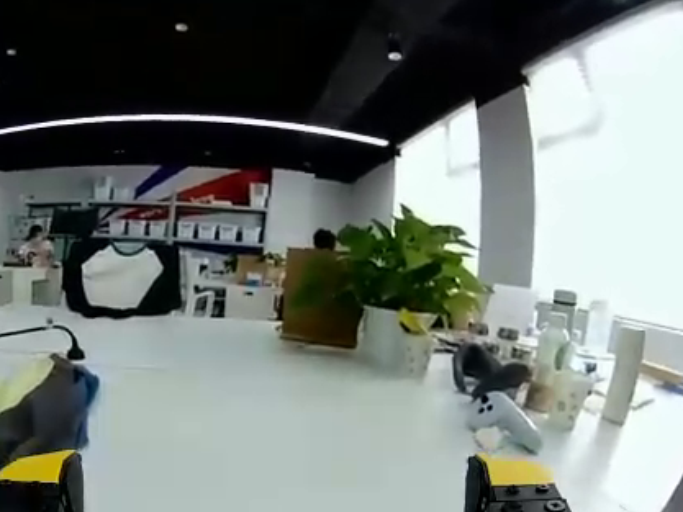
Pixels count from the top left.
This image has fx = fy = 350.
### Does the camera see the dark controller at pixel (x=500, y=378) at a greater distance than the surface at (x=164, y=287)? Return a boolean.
false

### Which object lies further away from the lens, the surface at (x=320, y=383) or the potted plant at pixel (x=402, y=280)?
the potted plant at pixel (x=402, y=280)

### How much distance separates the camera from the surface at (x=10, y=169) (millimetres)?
3921 millimetres

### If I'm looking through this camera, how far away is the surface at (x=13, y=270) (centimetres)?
222.7 centimetres

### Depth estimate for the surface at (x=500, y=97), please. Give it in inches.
98.9 inches

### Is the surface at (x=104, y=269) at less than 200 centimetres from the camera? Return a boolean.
true

